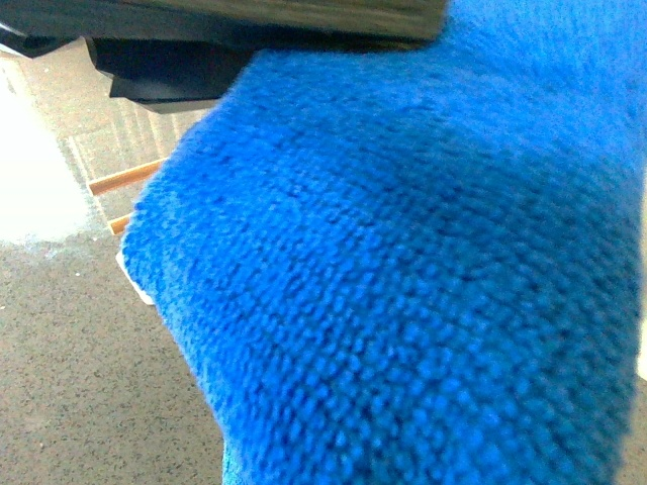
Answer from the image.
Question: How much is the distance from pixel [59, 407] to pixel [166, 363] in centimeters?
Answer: 10.3 cm

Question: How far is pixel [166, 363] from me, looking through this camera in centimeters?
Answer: 42.9 cm

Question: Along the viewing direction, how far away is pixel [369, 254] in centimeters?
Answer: 6.4 cm

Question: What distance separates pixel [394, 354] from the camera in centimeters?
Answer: 5.8 cm

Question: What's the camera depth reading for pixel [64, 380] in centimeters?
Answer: 41.0 cm

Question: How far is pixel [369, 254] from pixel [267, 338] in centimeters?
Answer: 2.1 cm

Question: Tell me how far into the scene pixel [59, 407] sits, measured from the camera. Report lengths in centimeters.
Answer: 38.9 cm

